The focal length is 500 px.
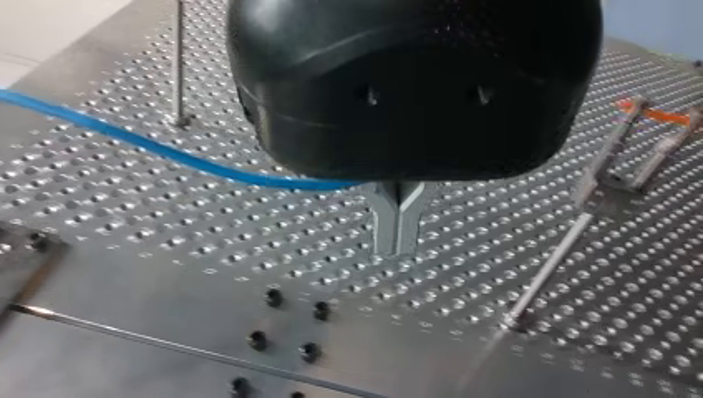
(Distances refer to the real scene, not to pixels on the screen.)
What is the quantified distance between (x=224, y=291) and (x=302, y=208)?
95mm

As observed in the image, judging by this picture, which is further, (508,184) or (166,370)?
(508,184)

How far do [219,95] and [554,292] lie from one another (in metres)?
0.328

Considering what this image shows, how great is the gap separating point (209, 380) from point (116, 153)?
0.200 meters

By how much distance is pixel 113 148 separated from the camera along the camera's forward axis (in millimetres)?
376

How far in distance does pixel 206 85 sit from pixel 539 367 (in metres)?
0.365

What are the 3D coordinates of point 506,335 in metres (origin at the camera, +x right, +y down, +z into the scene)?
(0.097, 0.079, 0.328)

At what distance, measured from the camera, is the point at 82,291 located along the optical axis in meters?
0.284

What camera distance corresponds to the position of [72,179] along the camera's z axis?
34.5cm

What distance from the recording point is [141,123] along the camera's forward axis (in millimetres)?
406

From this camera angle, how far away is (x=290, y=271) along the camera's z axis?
1.077 feet

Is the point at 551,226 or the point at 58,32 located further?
the point at 58,32

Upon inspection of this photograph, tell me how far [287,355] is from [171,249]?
10.4 centimetres

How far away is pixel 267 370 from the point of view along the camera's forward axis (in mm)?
274

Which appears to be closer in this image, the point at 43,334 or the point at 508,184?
the point at 43,334

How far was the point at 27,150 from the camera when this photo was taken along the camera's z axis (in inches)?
13.99

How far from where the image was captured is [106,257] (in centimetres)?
30.5

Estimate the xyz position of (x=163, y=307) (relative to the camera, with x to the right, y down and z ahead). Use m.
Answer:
(-0.111, 0.053, 0.288)

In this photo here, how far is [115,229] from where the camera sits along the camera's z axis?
32.2cm

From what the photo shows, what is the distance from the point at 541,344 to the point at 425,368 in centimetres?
8.7

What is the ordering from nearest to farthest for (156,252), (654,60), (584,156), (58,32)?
(156,252) → (584,156) → (654,60) → (58,32)

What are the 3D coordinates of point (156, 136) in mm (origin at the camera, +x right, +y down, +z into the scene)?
(-158, -61, 399)

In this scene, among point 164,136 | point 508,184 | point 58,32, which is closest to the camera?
point 164,136
